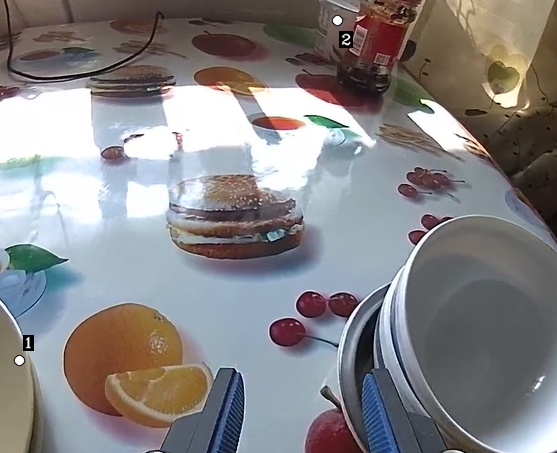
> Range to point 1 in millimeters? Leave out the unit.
149
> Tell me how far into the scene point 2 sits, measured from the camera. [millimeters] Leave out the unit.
473
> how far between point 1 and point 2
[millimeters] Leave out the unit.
483
